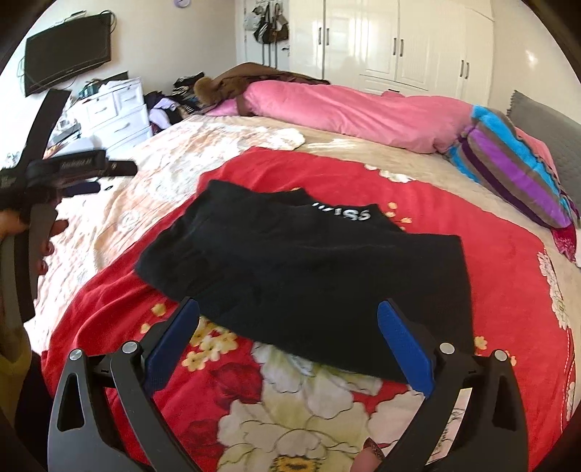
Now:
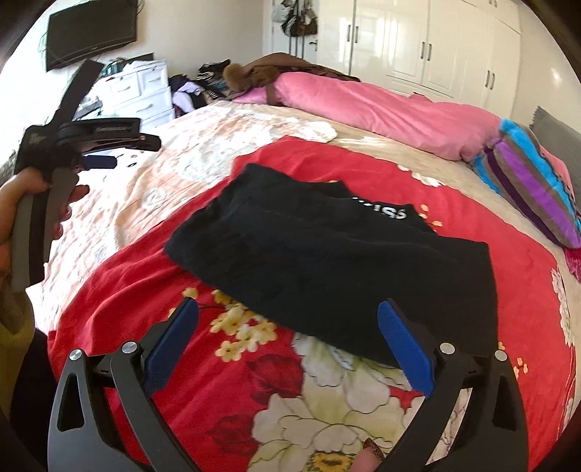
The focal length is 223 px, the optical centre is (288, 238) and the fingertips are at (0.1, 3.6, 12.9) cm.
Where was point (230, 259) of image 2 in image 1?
[191, 276]
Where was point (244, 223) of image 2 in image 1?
[205, 239]
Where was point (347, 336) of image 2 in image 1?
[310, 343]
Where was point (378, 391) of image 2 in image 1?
[340, 397]
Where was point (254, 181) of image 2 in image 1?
[216, 197]
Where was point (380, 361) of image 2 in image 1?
[343, 367]
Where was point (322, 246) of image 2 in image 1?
[278, 256]
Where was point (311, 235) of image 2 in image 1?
[266, 246]
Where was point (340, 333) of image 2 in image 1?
[304, 340]
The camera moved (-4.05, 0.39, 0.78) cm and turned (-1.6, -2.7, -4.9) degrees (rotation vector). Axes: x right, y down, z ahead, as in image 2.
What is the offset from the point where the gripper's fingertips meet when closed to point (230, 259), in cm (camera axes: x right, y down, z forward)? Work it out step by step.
Match in image 1: (191, 276)
Lens distortion: too large to triangulate
Depth ≈ 24.2 cm
Right of the camera ≈ -6.5 cm
Down from the camera ≈ 2.3 cm
From the fingertips = (right, down, depth) − fingertips = (-6.5, 2.3, 24.2) − (0.1, 3.6, 12.9) = (-6.6, -1.3, 11.3) cm
Between the fingers? no
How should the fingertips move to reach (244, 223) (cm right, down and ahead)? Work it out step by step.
Match in image 1: (205, 239)
Lens distortion: too large to triangulate
Depth ≈ 27.5 cm
Right of the camera ≈ -5.6 cm
Down from the camera ≈ -2.0 cm
From the fingertips = (right, down, depth) − fingertips = (-5.6, -2.0, 27.5) − (0.1, 3.6, 12.9) = (-5.7, -5.6, 14.6) cm
Between the fingers? no
